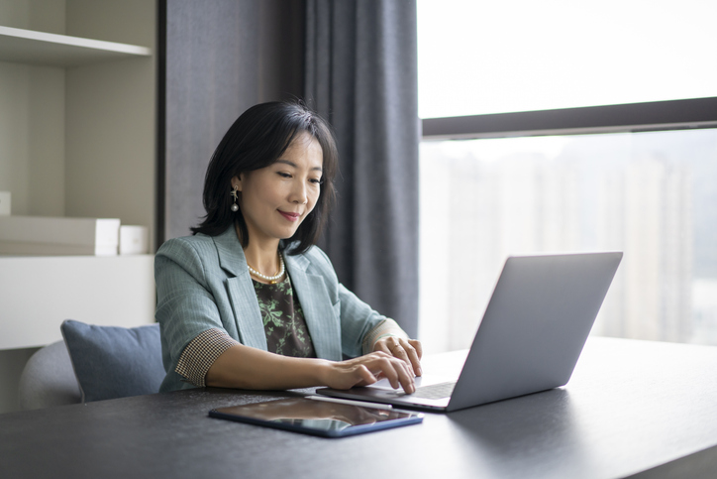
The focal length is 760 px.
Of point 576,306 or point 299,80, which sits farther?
point 299,80

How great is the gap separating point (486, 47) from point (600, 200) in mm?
670

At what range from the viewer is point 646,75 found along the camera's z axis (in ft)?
7.70

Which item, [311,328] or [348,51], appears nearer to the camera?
[311,328]

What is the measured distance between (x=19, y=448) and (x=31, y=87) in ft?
6.90

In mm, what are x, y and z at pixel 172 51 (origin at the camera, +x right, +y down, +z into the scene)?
(-598, -606, 2443)

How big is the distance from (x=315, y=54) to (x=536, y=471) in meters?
2.33

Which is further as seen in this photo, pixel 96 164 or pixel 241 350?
pixel 96 164

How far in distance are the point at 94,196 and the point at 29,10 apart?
0.68 m

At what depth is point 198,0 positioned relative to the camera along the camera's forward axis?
2.51m

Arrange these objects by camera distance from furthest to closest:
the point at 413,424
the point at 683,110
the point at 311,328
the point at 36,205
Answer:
the point at 36,205
the point at 683,110
the point at 311,328
the point at 413,424

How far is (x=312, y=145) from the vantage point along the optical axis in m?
1.79

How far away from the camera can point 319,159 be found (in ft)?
5.93

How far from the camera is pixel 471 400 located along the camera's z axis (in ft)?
3.55

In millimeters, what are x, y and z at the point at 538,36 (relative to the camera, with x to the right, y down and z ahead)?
(606, -684, 2557)

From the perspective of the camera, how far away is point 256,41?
2734mm

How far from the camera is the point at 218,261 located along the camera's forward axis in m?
1.58

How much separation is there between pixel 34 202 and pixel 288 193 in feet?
4.46

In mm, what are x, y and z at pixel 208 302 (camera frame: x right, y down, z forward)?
(-289, 122, 1460)

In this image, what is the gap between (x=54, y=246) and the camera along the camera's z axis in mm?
2367

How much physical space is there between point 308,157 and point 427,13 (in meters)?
1.30

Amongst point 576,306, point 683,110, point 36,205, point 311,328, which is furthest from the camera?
point 36,205

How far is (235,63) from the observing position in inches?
104
